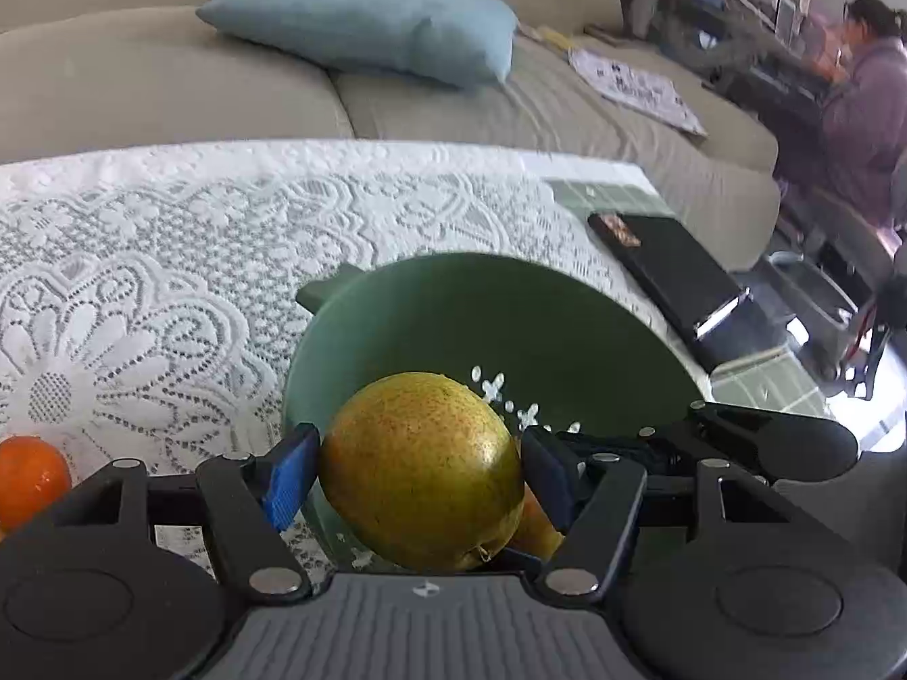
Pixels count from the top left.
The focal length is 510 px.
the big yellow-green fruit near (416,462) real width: 5.5 cm
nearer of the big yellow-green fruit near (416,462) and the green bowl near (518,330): the big yellow-green fruit
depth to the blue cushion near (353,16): 58.6 cm
